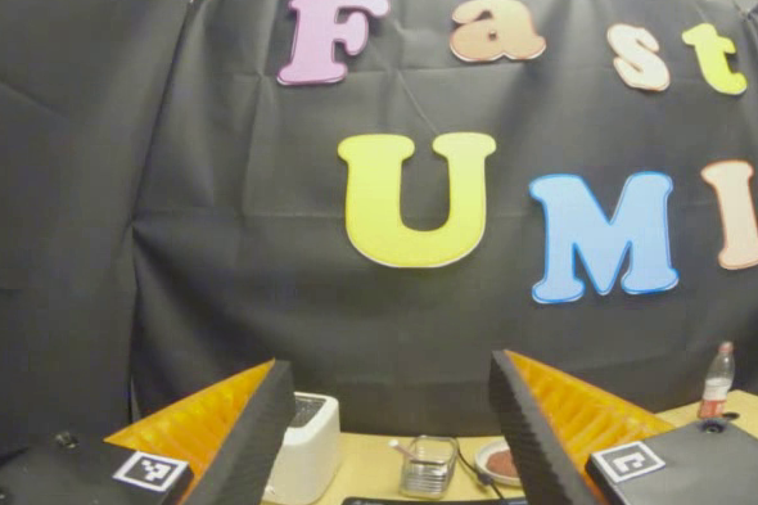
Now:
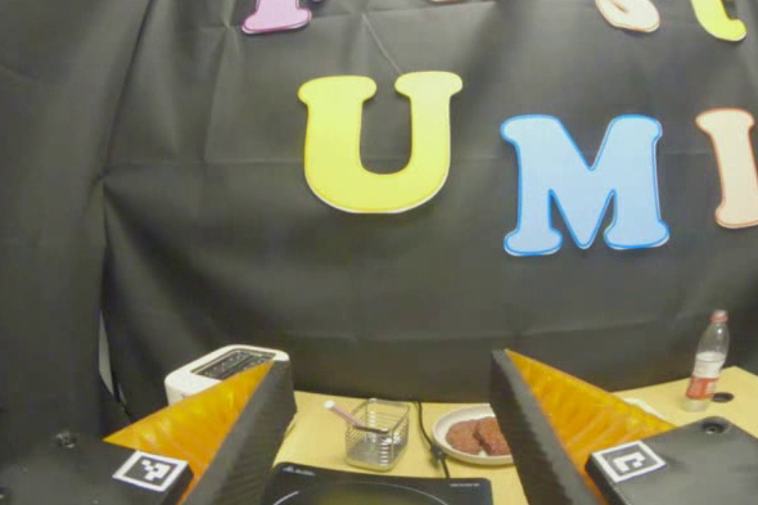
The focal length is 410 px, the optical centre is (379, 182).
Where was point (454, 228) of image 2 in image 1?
[486, 279]
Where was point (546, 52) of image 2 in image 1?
[570, 113]
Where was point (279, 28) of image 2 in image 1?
[315, 82]
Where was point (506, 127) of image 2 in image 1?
[535, 186]
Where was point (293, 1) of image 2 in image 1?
[329, 54]
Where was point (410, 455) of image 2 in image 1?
[457, 482]
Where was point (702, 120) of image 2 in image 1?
[707, 172]
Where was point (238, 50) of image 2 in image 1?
[273, 101]
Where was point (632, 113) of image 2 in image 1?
[646, 170]
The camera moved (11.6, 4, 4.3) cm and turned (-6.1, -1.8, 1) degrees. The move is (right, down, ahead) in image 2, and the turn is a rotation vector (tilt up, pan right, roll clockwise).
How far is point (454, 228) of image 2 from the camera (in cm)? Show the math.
In image 1: (486, 279)
Lens distortion: too large to triangulate
Depth ≈ 82.6 cm
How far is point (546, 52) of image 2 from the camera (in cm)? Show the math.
In image 1: (570, 113)
Lens distortion: too large to triangulate
Depth ≈ 87.6 cm
